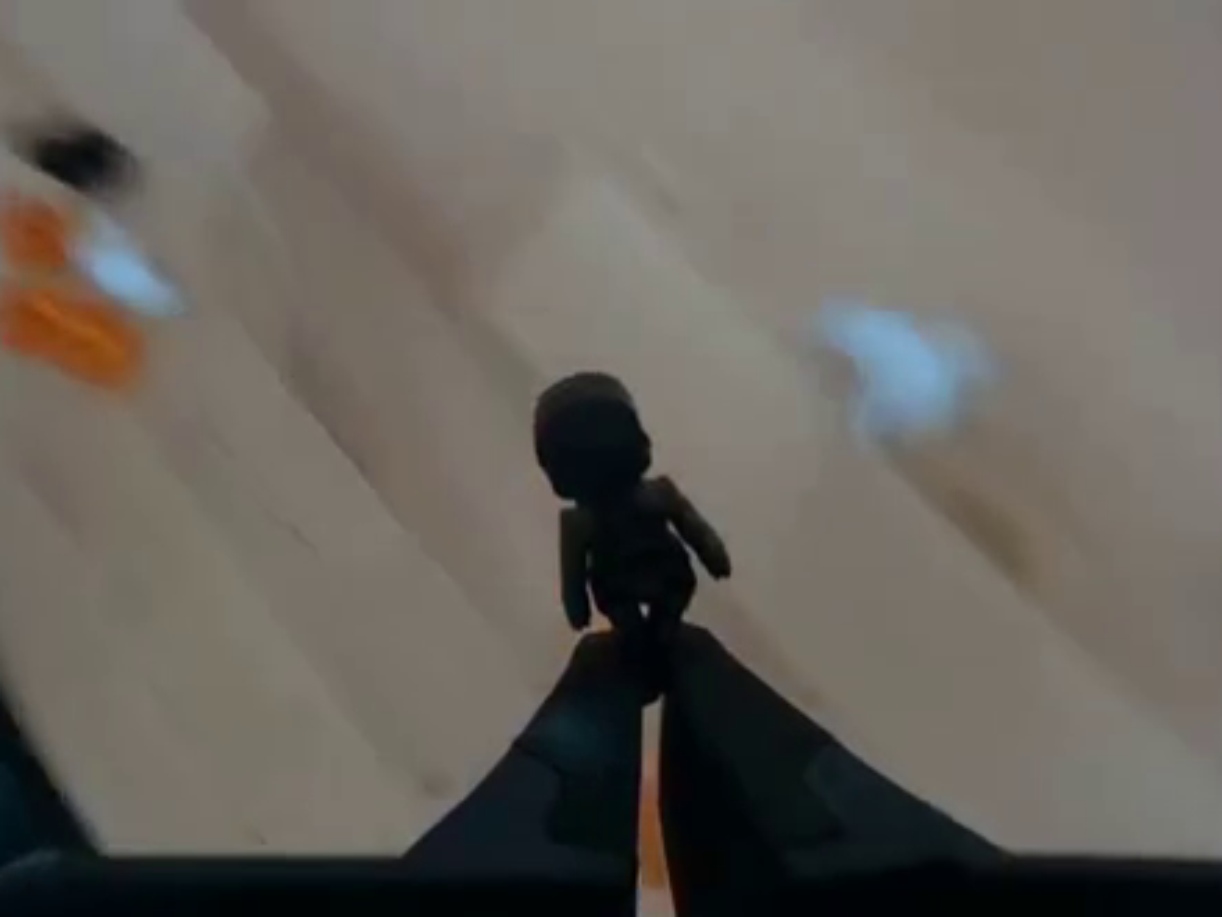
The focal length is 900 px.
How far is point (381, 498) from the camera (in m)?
0.22
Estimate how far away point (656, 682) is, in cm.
9.1
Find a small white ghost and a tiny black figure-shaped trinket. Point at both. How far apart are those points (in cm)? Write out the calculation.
Small white ghost: at (920, 359), depth ≈ 16.8 cm
Tiny black figure-shaped trinket: at (637, 526), depth ≈ 10.0 cm
Offset across the image ≈ 6.6 cm
Depth offset = 16.8 − 10.0 = 6.8 cm
Distance = √(offset across the image² + depth offset²) = √(6.6² + 6.8²) = 9.5 cm
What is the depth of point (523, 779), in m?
0.07
